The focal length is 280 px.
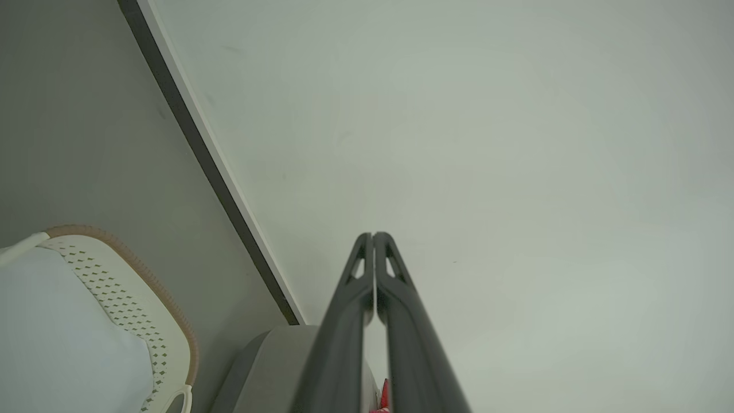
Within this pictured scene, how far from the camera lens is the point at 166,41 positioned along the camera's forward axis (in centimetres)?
51.8

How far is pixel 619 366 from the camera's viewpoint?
1.000 meters

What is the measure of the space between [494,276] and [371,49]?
2.225 feet

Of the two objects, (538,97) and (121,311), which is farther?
(538,97)

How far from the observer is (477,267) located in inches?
31.07

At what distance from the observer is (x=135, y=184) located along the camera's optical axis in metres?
0.497

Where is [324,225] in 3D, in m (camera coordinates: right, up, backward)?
(-0.107, -0.072, -0.761)

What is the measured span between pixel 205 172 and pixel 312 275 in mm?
430

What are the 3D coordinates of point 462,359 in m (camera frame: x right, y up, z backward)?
(0.382, -0.630, -1.085)

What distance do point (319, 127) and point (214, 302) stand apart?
1.556 feet

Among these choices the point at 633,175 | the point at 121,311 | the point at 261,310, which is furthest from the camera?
the point at 261,310

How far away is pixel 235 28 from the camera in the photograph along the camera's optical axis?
0.502m

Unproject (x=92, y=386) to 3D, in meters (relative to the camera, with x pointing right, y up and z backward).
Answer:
(-0.362, -0.250, -0.351)

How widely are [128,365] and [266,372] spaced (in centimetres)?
25.5

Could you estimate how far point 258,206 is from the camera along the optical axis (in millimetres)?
747

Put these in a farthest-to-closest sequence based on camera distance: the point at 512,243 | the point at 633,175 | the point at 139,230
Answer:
the point at 512,243, the point at 633,175, the point at 139,230

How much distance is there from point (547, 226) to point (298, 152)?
623 mm

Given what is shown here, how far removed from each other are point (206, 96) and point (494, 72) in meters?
0.571

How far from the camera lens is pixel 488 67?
499 millimetres

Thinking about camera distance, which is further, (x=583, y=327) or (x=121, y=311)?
(x=583, y=327)

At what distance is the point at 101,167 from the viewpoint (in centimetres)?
44.0

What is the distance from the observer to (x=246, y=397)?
539mm

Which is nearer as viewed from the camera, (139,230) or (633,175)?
(139,230)
